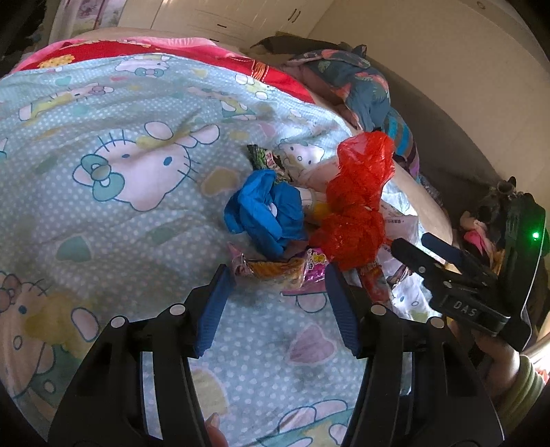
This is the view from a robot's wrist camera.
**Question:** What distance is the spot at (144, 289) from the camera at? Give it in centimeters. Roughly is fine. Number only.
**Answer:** 10

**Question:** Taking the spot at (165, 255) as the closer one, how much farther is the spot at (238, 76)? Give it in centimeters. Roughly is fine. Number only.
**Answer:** 24

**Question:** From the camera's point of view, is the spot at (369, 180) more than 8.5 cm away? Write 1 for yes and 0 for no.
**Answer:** 1

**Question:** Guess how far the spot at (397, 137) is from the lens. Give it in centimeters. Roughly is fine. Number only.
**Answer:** 98

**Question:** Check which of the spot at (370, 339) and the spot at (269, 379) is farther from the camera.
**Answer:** spot at (269, 379)

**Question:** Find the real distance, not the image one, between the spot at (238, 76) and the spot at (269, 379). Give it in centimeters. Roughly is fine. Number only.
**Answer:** 47

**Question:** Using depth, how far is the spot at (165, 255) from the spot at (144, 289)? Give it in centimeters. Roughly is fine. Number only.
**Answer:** 3

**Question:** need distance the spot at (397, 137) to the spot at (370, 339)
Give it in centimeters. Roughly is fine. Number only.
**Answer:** 123

